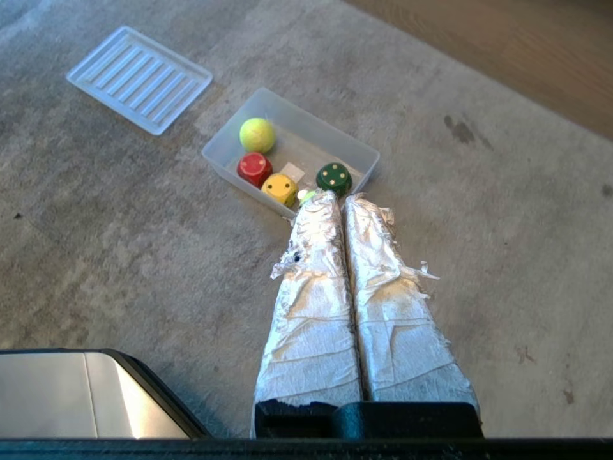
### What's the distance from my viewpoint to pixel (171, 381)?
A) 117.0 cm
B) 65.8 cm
B

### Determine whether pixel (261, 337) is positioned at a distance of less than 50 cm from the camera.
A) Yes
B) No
B

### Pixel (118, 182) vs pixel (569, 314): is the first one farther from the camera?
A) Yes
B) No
A

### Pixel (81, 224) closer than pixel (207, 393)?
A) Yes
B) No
B

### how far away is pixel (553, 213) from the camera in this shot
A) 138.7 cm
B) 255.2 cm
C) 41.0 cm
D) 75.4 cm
D

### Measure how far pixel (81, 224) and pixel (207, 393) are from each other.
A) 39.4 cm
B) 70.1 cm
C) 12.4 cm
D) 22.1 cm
A

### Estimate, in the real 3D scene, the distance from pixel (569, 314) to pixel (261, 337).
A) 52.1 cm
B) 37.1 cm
A

